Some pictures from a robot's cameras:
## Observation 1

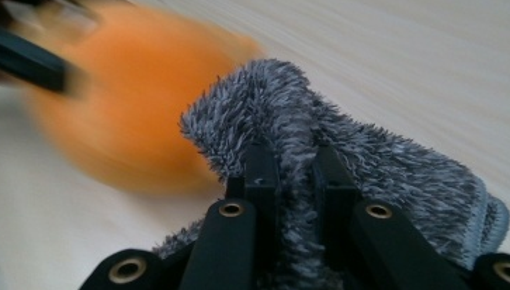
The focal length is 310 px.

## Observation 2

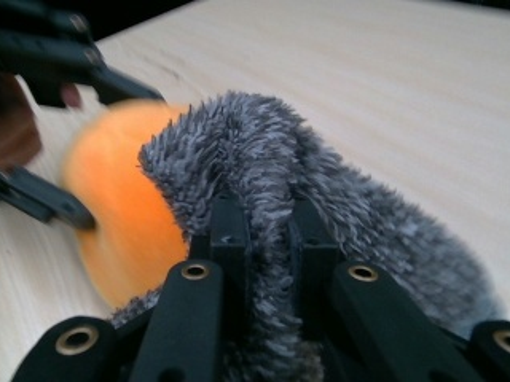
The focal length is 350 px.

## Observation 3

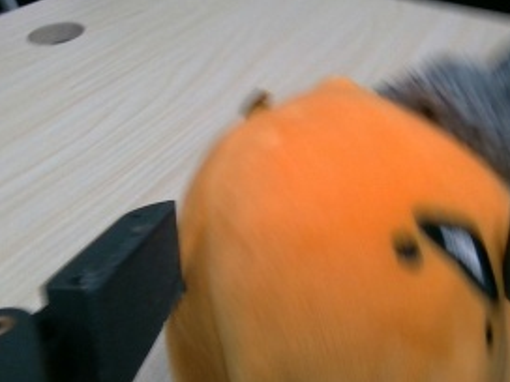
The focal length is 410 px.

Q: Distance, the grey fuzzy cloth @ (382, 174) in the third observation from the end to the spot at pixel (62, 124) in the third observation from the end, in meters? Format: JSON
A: {"answer_m": 0.149}
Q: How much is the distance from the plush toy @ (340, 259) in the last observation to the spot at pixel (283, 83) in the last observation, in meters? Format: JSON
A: {"answer_m": 0.251}
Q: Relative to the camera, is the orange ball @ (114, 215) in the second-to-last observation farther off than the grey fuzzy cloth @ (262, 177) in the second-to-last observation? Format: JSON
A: {"answer": true}
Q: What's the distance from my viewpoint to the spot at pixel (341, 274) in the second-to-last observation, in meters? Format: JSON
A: {"answer_m": 0.070}
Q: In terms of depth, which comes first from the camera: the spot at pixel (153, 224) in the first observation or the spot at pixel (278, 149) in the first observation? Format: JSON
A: {"answer": "spot at pixel (278, 149) in the first observation"}
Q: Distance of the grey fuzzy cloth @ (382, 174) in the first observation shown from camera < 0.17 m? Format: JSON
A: {"answer": true}
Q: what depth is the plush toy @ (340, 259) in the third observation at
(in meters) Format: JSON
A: {"answer_m": 0.091}
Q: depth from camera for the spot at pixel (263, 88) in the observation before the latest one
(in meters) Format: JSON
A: {"answer_m": 0.365}
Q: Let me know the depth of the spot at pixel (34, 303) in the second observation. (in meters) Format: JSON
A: {"answer_m": 0.210}
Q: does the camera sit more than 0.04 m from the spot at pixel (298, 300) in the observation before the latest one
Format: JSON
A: {"answer": true}
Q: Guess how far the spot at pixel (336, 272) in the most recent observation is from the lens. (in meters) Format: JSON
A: {"answer_m": 0.092}
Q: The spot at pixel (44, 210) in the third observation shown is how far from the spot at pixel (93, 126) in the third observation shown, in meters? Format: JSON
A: {"answer_m": 0.078}
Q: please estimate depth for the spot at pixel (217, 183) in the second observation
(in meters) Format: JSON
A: {"answer_m": 0.106}
